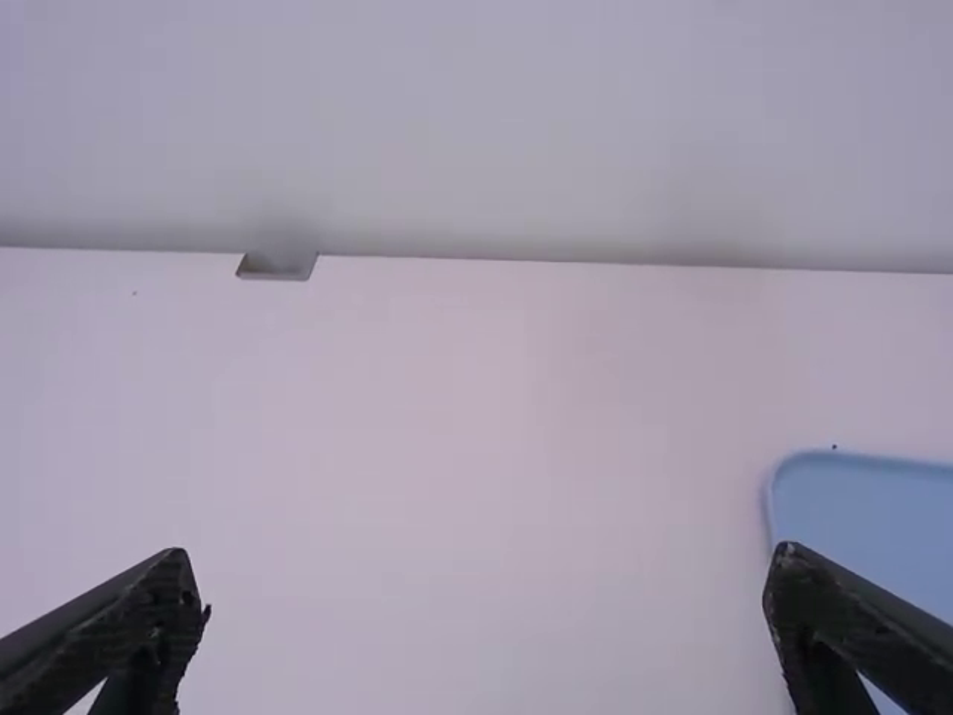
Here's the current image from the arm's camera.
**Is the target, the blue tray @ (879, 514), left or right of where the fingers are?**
To reach the blue tray @ (879, 514), the hand has to go right.

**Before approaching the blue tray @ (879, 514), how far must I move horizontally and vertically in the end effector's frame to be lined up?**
The sideways and vertical offset from the gripper's axis to the blue tray @ (879, 514) is 22.6cm right and 14.7cm down.

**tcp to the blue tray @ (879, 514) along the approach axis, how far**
In the gripper's forward direction, the gap from the tips to the blue tray @ (879, 514) measures 18.9cm.

